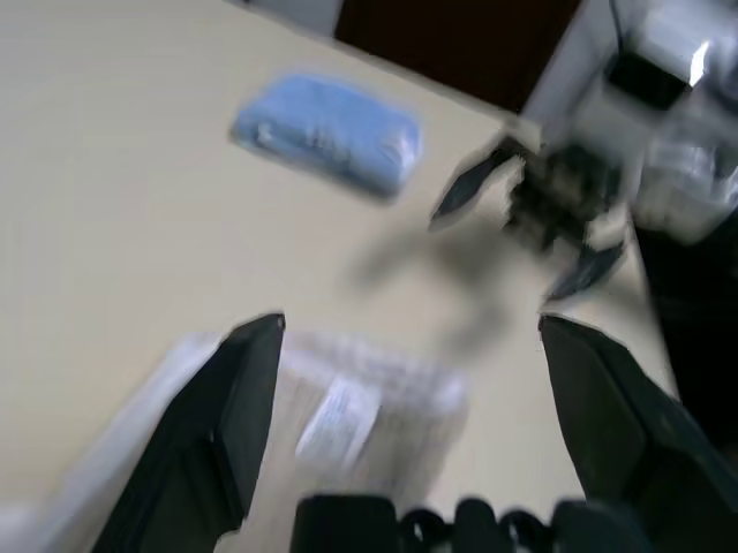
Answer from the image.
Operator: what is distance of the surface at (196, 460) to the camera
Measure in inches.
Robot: 3.0in.
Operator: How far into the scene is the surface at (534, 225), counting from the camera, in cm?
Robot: Depth: 31.9cm.
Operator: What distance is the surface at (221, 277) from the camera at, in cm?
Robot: It's 30.1cm away.
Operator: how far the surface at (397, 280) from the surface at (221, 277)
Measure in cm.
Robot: Looks like 12.9cm.
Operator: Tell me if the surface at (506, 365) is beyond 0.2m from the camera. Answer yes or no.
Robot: Yes.
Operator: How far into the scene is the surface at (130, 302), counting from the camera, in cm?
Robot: Roughly 26.6cm.
